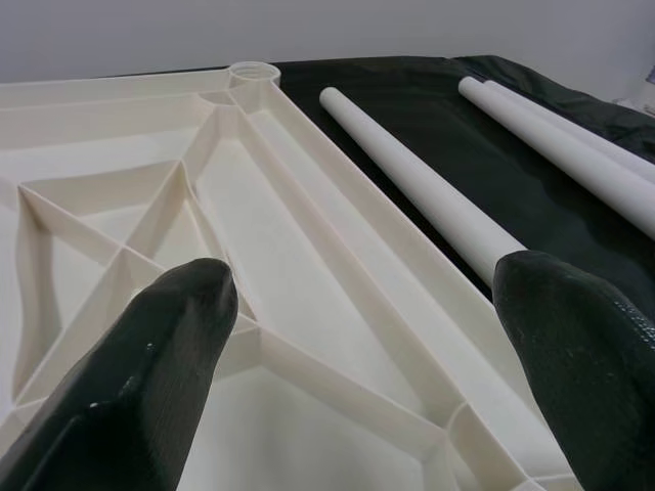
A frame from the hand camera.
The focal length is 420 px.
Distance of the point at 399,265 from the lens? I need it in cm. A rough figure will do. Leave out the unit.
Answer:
24
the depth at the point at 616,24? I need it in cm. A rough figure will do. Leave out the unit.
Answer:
86
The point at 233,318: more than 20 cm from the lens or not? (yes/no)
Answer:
No.
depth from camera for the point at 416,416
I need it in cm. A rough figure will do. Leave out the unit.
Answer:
17
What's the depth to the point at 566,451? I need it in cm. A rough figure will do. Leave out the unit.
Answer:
7
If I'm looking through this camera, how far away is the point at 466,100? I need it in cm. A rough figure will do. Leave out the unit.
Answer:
54
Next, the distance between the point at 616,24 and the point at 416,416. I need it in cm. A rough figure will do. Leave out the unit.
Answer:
102
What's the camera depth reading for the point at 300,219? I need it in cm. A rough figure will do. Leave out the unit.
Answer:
26
